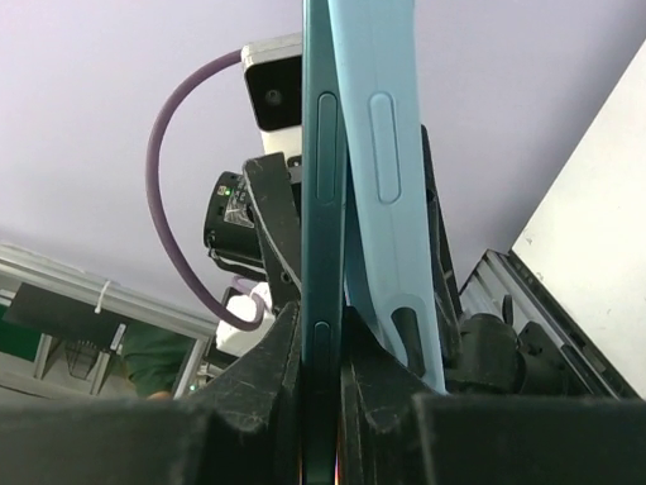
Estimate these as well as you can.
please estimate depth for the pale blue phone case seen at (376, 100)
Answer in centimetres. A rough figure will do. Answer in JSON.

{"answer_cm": 8}

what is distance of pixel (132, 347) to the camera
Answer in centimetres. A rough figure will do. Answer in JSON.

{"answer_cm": 135}

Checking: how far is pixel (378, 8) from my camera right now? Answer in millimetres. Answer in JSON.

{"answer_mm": 78}

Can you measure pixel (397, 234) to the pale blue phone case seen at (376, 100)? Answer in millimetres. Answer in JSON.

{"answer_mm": 25}

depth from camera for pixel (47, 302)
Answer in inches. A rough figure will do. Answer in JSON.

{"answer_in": 35}

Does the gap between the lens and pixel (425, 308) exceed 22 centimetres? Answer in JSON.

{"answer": false}

